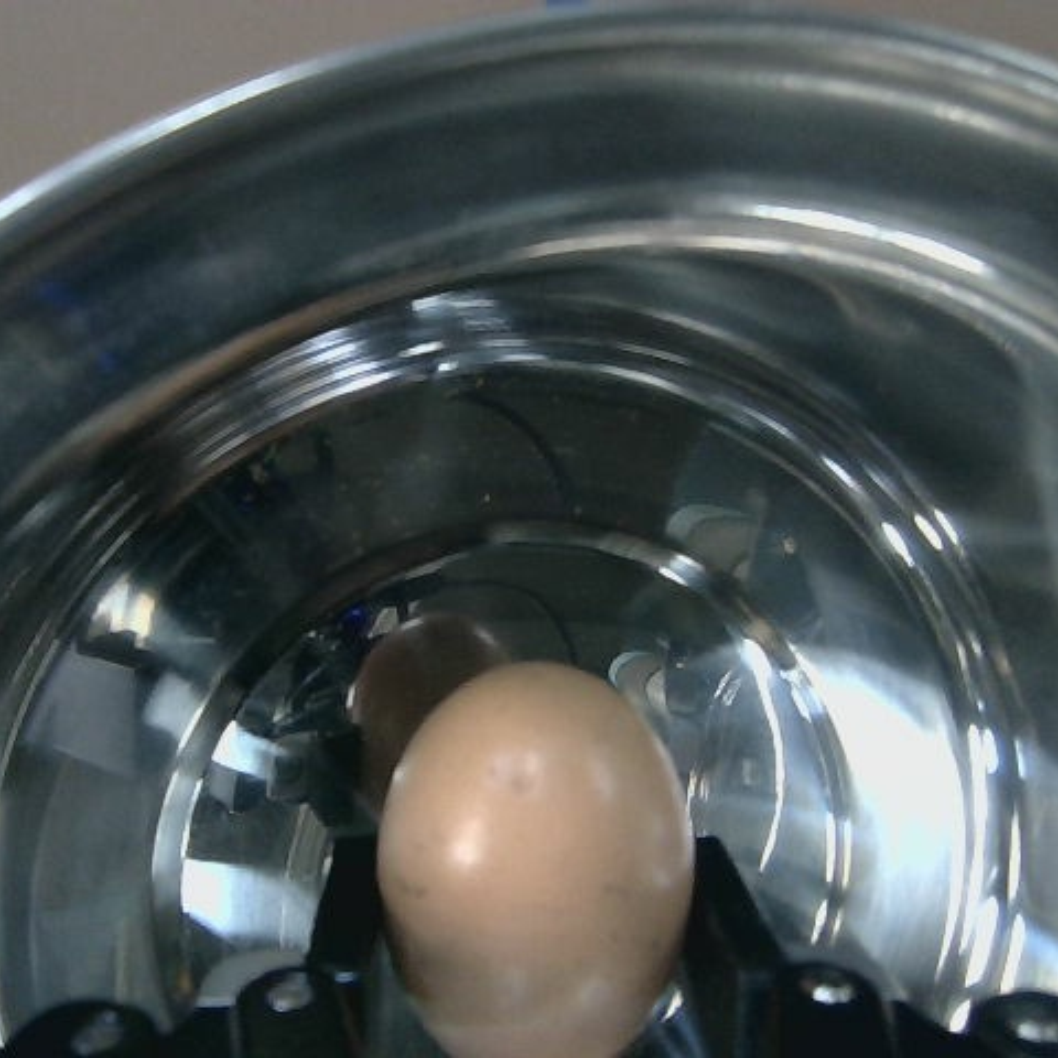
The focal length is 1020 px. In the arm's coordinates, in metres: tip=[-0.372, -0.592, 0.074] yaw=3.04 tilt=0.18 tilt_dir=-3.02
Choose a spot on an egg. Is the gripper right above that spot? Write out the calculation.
Egg: pixel (534, 858)
Where the gripper would land: (525, 898)
Error right in the image ≈ -0.007 m
Error up in the image ≈ 0.020 m
Image right, in the arm's axes = (cos(yaw), sin(yaw)) = (cos(3.04), sin(3.04)) = (-0.995, 0.101)
Image up, in the arm's axes = (-sin(yaw), cos(yaw)) = (-0.101, -0.995)
Move = error right · image right + error up · image up = -0.007 · (-0.995, 0.101) + 0.020 · (-0.101, -0.995) = (0.005, -0.021) m
Target = tip + move = (-0.372, -0.592) + (0.005, -0.021) = (-0.367, -0.613) m
Distance to move = √(0.005² + (-0.021)²) = 0.022 m
Lined up (within 0.02 m)? 0.022 ≥ 0.02, so no
